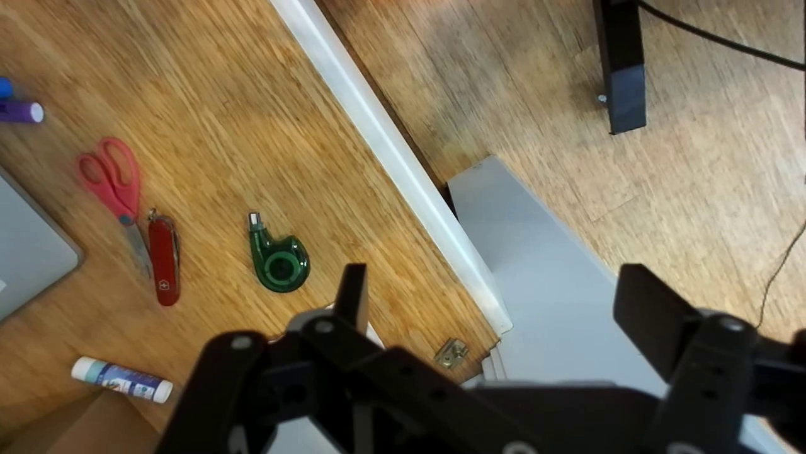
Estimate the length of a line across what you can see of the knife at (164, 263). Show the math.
True size ≈ 9.0 cm
Edge pixels: (162, 215), (167, 306)
Size in pixels = √((167 - 162)² + (306 - 215)²) = 91 px
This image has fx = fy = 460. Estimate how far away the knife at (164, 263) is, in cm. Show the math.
Depth = focal length · true size / size in pixels = 460 · 9.0 / 91 = 45.5 cm
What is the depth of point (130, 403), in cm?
50.8
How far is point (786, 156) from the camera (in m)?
1.145
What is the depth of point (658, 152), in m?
1.139
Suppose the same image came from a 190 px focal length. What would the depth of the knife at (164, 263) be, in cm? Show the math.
Depth = focal length · true size / size in pixels = 190 · 9.0 / 91 = 18.8 cm
